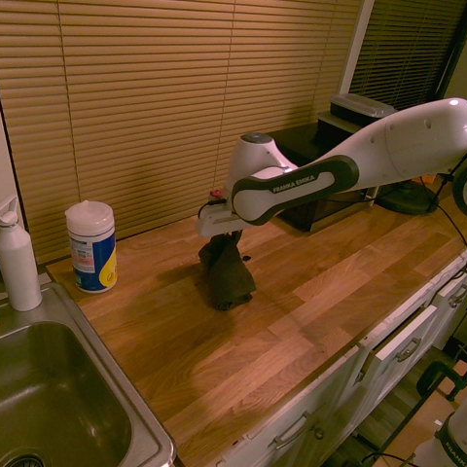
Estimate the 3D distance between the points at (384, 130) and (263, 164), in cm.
26.2
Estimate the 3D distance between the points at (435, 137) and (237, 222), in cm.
47.6
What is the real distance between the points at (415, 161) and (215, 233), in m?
0.466
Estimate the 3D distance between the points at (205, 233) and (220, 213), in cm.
6.0
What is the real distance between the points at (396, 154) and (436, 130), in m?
0.060
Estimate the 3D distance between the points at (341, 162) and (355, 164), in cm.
2.1
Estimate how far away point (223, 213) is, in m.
0.903
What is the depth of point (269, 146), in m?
0.799
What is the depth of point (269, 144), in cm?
79.9
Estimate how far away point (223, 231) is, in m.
0.944
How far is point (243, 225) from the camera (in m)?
0.965
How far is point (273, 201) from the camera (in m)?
0.715
